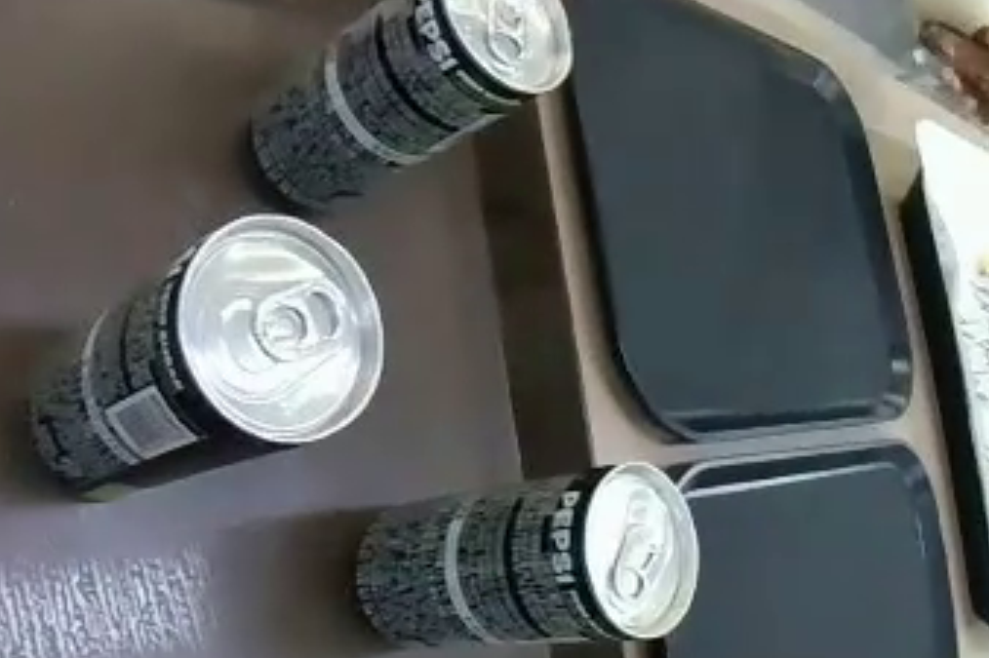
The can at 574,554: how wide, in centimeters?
4.7

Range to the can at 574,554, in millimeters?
287

